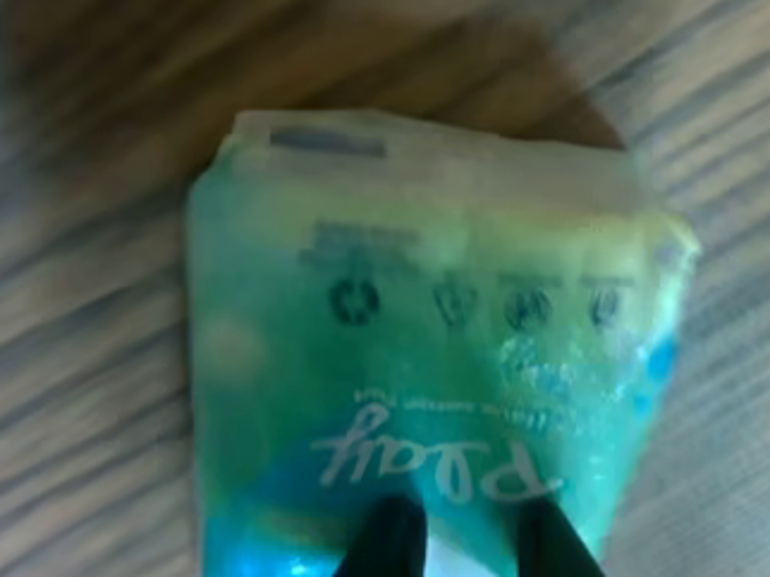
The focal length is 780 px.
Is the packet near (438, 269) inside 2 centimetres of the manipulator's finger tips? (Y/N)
N
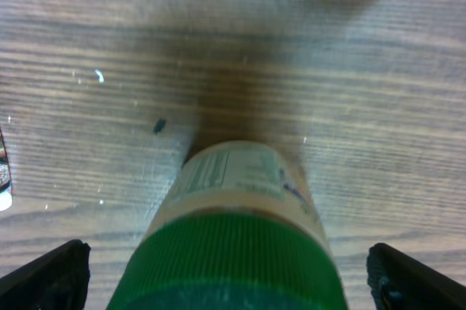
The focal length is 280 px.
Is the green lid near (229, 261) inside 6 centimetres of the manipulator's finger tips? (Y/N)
Y
